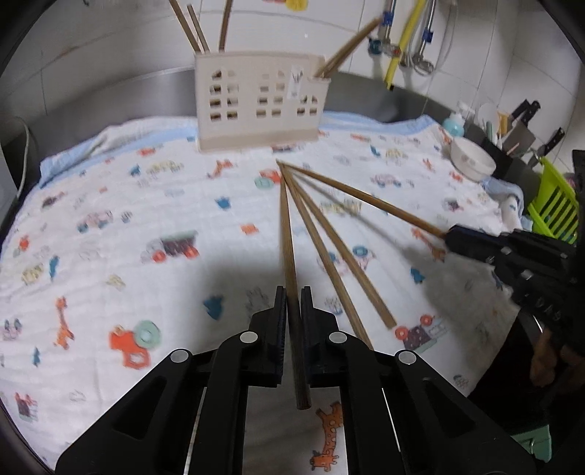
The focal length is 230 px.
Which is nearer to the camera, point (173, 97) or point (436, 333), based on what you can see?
point (436, 333)

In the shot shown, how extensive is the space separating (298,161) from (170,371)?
279mm

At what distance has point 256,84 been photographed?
0.234 meters

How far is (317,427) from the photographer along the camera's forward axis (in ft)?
0.328

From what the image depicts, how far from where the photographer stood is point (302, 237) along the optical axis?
202mm

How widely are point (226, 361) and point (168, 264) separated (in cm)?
12.6

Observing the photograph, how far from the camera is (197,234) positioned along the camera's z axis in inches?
7.31

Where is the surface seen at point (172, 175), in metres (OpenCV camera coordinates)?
(-0.148, -0.074, 0.237)

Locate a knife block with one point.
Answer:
(512,146)

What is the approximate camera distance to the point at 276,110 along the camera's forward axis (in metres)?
0.275

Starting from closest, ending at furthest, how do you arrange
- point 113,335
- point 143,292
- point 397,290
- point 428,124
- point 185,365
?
point 185,365 → point 113,335 → point 143,292 → point 397,290 → point 428,124

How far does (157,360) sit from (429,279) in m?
0.237

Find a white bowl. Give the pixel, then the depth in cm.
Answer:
(471, 160), 35.2 cm

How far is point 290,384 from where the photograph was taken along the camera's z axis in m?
0.119

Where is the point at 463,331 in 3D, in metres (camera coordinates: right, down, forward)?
(0.155, 0.088, 0.151)

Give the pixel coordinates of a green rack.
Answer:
[552, 208]

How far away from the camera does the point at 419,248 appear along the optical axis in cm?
21.4

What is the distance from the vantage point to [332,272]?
0.584ft

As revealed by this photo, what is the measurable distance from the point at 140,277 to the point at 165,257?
0.028 metres

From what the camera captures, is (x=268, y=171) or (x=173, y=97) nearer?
(x=268, y=171)

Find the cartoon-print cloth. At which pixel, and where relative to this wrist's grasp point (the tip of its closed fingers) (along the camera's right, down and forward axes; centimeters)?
(109, 219), offset (-19.5, -5.3, 4.8)

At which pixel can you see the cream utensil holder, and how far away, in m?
(259, 106), 0.260 m
